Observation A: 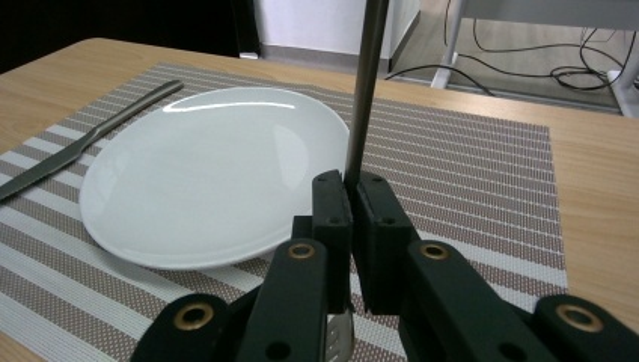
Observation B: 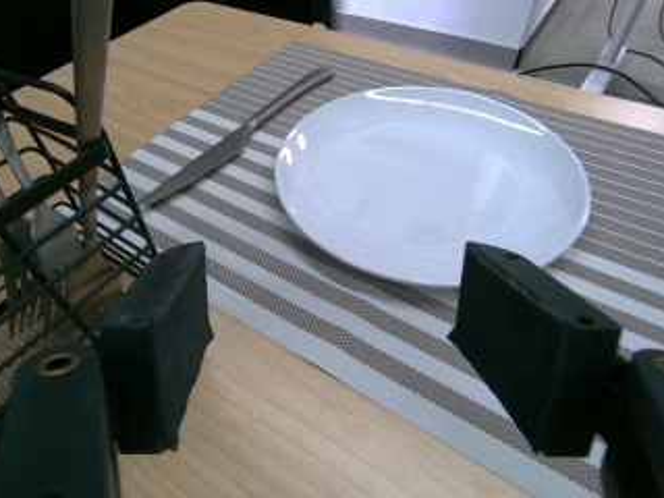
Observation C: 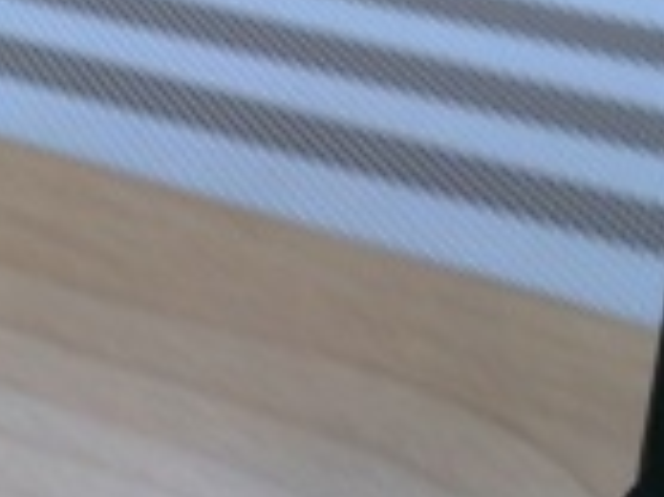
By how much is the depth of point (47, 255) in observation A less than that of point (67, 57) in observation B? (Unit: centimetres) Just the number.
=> 99.5
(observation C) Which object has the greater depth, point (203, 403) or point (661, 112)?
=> point (661, 112)
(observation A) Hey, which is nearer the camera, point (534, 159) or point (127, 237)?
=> point (127, 237)
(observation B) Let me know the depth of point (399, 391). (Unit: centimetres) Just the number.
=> 22.2
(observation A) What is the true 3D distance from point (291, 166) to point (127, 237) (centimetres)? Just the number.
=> 12.1
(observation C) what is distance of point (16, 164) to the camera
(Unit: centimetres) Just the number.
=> 19.4
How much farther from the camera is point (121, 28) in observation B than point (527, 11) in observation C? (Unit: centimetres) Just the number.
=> 111.2
